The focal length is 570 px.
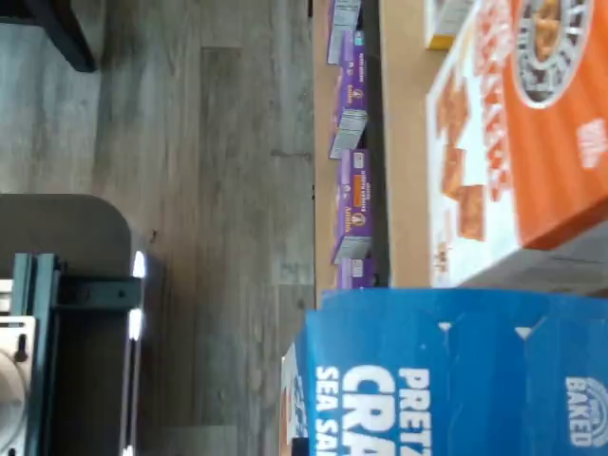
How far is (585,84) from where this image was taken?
0.586ft

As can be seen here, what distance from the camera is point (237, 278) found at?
106.6 centimetres

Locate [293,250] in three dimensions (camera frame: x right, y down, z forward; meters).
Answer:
(-0.036, 0.023, 1.090)

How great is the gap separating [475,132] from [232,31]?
1.035 m

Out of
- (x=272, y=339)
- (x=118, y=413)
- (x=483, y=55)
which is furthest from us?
(x=272, y=339)

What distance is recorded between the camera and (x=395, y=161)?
0.376 metres

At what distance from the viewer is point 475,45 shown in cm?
28.4

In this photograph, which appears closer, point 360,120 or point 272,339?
point 360,120

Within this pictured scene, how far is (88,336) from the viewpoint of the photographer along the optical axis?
0.701 m

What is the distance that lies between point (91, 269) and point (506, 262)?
23.40 inches

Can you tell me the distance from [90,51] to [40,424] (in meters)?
0.814

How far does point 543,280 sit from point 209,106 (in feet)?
3.209

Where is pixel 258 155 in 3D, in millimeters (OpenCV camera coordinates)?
(-106, -165, 1136)

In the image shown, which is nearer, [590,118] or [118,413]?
[590,118]

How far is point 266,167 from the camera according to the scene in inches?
44.52

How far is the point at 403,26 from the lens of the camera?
404 mm

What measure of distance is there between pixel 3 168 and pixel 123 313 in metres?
0.564

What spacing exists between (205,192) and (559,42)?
95.6cm

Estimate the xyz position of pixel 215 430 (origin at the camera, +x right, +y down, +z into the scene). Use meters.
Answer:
(-0.167, 0.331, 0.991)

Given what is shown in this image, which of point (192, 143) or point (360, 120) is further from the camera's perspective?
point (192, 143)

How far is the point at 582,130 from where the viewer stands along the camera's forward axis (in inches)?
7.07

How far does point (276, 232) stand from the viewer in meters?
1.097

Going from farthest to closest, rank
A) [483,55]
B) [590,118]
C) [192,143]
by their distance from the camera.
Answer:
1. [192,143]
2. [483,55]
3. [590,118]
